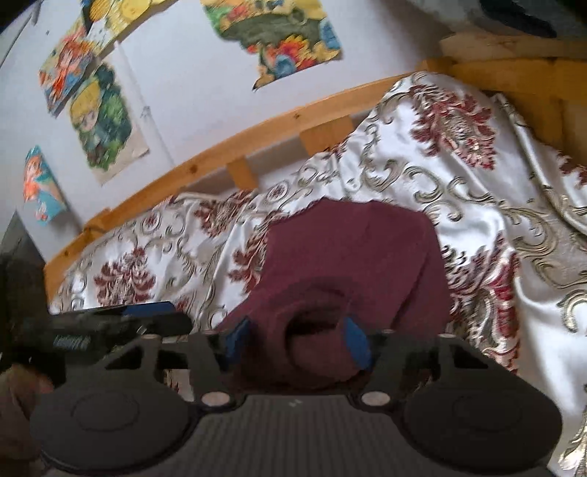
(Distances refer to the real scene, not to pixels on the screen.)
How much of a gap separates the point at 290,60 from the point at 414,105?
35.6 cm

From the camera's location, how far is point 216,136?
2.155 feet

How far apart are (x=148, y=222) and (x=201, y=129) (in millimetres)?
286

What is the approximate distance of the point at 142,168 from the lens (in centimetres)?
70.8

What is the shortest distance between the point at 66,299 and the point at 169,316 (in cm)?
51.0

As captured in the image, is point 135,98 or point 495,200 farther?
point 135,98

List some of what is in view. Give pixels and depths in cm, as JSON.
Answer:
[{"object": "bedspread", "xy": [477, 206], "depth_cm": 25.6}, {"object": "wooden bed rail", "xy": [257, 136], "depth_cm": 58.5}]

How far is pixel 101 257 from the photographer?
0.549 m

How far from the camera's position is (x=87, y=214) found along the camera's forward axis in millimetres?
804

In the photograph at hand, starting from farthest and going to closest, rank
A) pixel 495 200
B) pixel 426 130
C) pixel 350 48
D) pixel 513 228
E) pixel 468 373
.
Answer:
pixel 350 48 > pixel 426 130 > pixel 495 200 > pixel 513 228 > pixel 468 373

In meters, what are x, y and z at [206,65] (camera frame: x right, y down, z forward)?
(-0.236, -0.494, 0.551)

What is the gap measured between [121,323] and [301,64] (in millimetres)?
655

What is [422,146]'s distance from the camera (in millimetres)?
338

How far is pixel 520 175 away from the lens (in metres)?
0.246

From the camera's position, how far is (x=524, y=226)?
206 millimetres

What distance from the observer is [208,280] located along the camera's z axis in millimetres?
467

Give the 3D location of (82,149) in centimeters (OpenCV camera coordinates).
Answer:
(-74.4, -36.6, 67.0)

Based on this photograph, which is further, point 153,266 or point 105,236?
point 105,236
